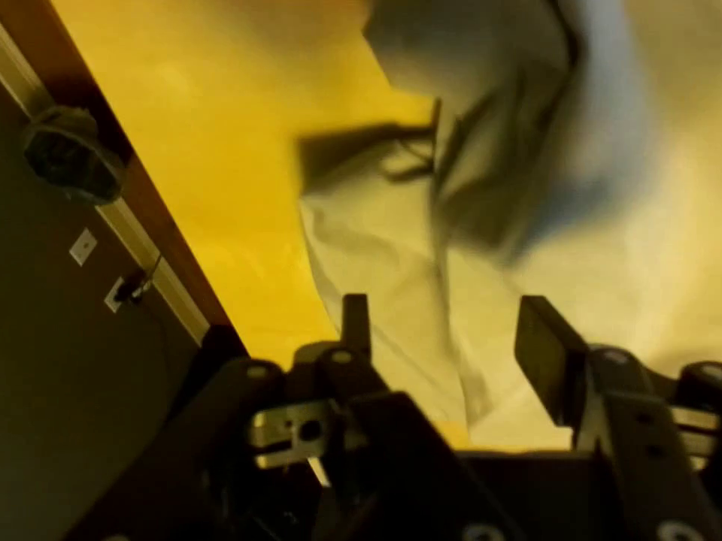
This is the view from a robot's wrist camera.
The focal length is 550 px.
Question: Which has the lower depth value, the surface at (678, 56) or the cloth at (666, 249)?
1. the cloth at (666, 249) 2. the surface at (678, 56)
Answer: 2.

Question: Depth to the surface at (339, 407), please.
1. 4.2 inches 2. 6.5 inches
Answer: 1.

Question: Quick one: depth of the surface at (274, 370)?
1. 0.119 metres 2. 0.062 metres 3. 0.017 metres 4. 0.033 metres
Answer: 1.

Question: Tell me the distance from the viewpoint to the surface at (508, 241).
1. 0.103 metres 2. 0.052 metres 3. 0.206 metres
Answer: 3.

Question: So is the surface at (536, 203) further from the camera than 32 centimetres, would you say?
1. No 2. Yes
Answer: 1.

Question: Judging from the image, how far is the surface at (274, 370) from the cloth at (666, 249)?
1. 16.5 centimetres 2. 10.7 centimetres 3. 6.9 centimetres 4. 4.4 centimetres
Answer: 1.

